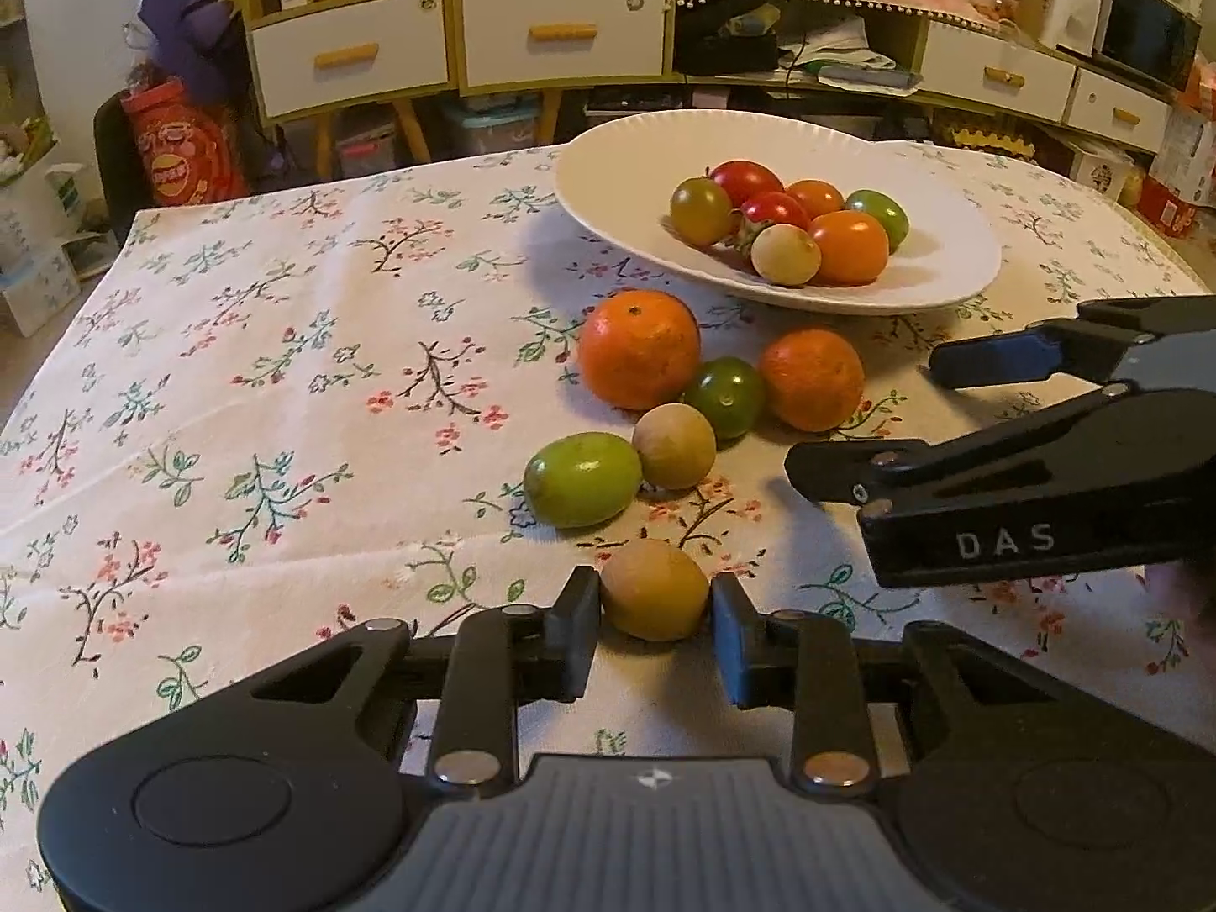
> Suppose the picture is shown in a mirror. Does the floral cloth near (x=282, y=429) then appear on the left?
no
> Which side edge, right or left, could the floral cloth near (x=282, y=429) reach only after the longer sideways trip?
right
